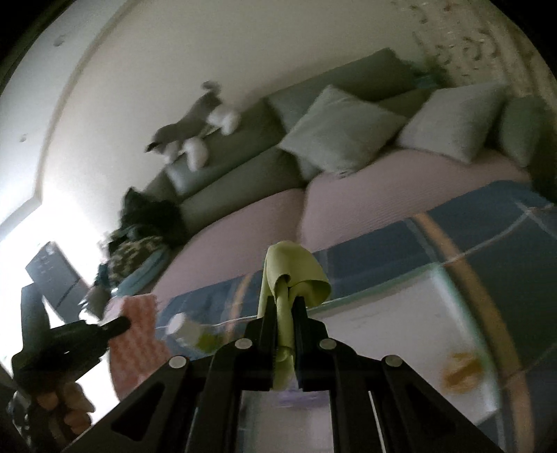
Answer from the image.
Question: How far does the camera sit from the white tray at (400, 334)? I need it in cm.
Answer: 22.6 cm

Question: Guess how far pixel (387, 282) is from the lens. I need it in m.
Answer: 0.268 m

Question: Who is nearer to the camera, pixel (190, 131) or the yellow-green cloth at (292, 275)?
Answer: the yellow-green cloth at (292, 275)

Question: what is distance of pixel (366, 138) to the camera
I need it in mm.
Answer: 638 mm

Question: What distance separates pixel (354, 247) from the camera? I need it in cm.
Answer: 40.8 cm

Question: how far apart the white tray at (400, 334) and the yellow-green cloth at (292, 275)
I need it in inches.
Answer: 7.9 in

